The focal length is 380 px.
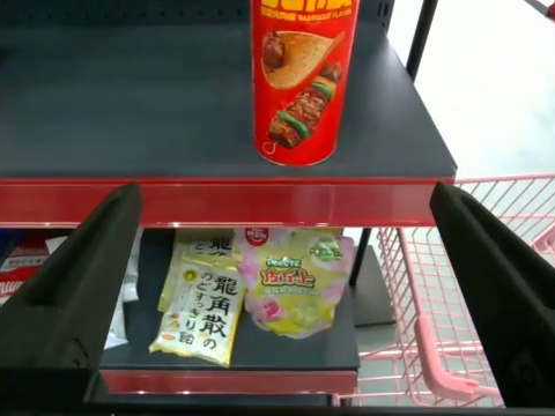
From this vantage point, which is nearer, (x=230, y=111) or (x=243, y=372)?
(x=230, y=111)

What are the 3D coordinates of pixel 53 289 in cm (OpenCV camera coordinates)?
(-4.9, 1.8, 8.0)

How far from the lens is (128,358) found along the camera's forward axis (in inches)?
23.39

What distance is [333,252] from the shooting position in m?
0.53

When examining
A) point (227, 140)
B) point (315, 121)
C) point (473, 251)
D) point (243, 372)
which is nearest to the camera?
point (473, 251)

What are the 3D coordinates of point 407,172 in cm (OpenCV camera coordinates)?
(9.7, -2.7, 29.3)

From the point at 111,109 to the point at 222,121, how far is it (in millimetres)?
108

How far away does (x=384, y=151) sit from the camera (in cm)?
30.5

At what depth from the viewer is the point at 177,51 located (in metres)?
0.43

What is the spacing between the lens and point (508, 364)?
0.09 metres

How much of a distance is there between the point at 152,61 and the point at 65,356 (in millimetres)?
408

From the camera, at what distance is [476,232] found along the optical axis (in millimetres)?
103

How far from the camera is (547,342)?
0.08 meters

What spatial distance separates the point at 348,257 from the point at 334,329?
176mm

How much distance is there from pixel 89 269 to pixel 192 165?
8.23 inches

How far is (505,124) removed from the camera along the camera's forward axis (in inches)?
77.66

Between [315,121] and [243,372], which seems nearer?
[315,121]
